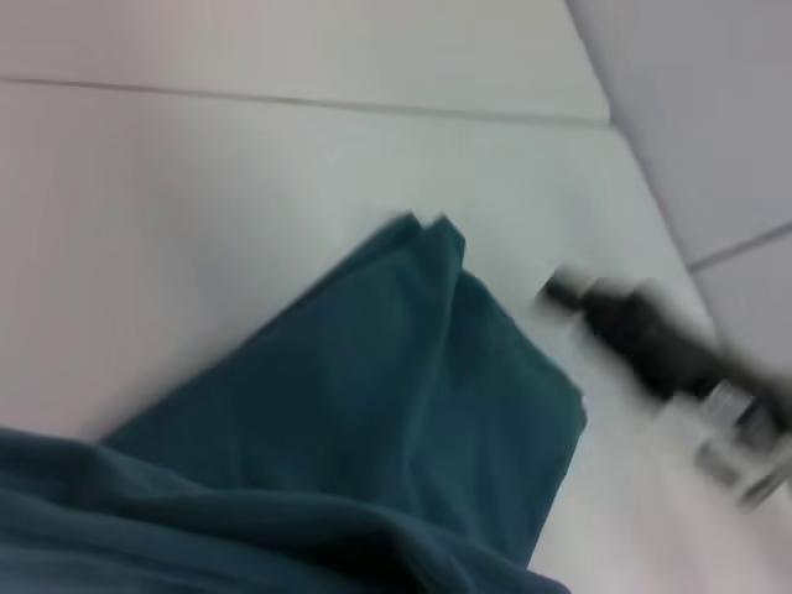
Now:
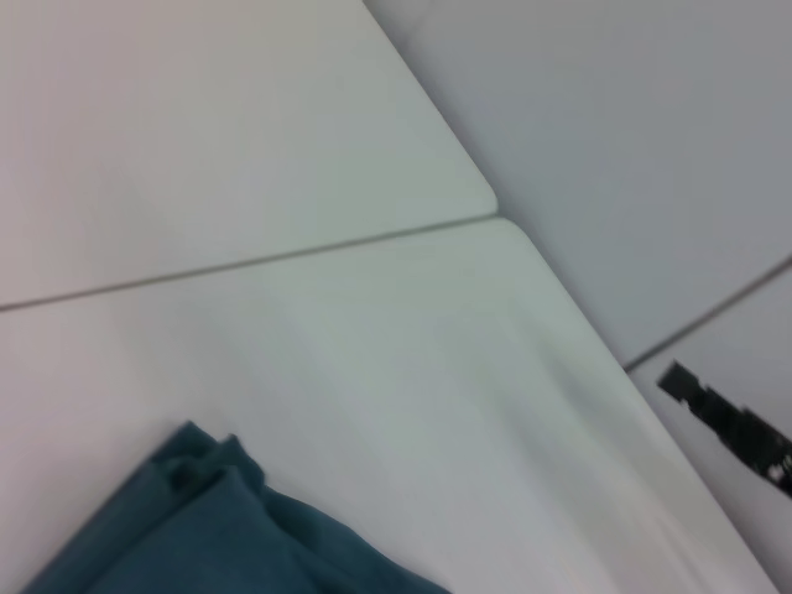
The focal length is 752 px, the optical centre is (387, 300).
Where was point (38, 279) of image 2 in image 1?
[320, 82]
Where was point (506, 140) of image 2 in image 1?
[630, 59]
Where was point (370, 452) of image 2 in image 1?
[513, 270]
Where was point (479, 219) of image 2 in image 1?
[596, 122]
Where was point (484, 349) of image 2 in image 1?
[591, 223]
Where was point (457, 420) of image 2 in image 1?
[569, 267]
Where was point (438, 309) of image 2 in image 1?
[563, 184]
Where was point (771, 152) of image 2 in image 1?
out of view
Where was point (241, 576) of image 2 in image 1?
[438, 320]
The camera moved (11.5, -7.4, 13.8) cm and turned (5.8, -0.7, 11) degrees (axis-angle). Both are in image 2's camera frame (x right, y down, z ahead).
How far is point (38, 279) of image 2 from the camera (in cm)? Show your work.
Match in image 1: (320, 82)
Lens distortion: small
Without the rotation = (320, 82) rotated by (-5.8, 0.7, -11) degrees = (298, 178)
Parallax in x = 298 - 38 = 260 px
Pixels from centre = 298 - 387 = -89 px
Depth = (focal length * move right - pixels from centre * move ahead) / parallax = (752 * 11.5 - (-89) * 13.8) / 260 = (8648 - (-1228.2)) / 260 = 9876.2 / 260 = 38.0 cm
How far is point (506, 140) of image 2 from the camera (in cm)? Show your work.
Match in image 1: (630, 59)
Lens distortion: small
Without the rotation = (630, 59) rotated by (-5.8, 0.7, -11) degrees = (591, 98)
Parallax in x = 591 - 506 = 85 px
Pixels from centre = 591 - 387 = 204 px
Depth = (focal length * move right - pixels from centre * move ahead) / parallax = (752 * 11.5 - 204 * 13.8) / 85 = (8648 - 2815.2) / 85 = 5832.8 / 85 = 68.6 cm
